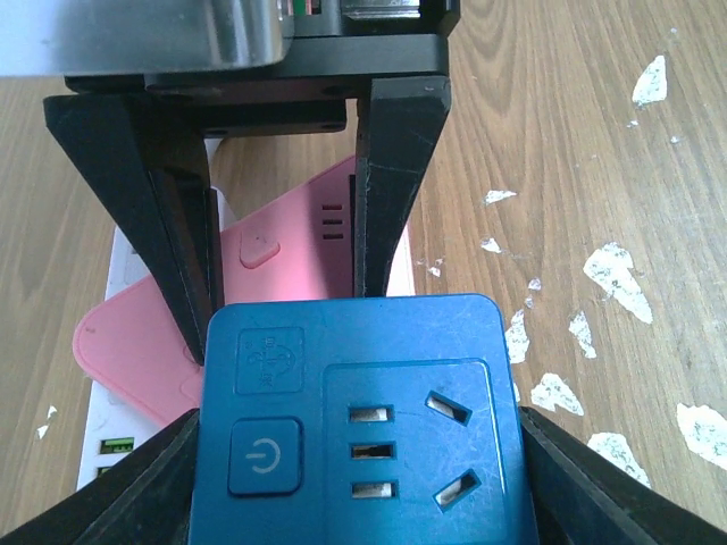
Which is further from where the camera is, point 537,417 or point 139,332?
point 139,332

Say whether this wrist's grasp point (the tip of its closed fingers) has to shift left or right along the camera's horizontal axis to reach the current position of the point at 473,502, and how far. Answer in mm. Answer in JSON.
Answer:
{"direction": "right", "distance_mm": 18}

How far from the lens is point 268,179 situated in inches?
9.39

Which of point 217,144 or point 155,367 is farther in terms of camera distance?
point 217,144

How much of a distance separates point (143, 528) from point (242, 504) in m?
0.01

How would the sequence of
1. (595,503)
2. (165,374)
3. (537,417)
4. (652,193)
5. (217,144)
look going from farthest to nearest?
(217,144), (652,193), (165,374), (537,417), (595,503)

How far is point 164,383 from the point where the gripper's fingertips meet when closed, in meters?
0.08

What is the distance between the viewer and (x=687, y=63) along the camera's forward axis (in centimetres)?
19.9

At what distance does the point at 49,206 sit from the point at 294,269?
211 millimetres

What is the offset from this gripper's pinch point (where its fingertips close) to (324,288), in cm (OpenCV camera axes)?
(-1.4, -3.0, 6.9)

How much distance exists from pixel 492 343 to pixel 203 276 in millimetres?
94

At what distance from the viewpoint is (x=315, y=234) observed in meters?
0.17

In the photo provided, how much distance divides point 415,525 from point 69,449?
0.683 ft

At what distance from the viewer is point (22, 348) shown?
0.24 meters

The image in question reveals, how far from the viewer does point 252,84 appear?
101mm

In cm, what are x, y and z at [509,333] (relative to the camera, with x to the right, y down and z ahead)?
(5.9, 2.2, 17.8)

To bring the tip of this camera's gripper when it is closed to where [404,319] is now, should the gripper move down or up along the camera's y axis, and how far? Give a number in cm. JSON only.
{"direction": "up", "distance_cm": 2.6}

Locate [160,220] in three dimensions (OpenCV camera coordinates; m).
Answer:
(-0.049, -0.014, 0.109)

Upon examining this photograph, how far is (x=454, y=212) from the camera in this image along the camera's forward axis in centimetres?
20.3

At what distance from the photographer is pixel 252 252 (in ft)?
0.54

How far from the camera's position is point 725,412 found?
0.15 m

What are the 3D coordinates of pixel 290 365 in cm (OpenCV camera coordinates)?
(-1.4, 1.7, 8.4)

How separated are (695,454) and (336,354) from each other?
0.14m

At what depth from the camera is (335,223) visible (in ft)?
0.58

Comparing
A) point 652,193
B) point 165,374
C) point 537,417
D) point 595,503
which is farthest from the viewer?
point 652,193

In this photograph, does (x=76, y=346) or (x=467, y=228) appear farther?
(x=467, y=228)

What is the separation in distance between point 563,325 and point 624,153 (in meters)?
0.08
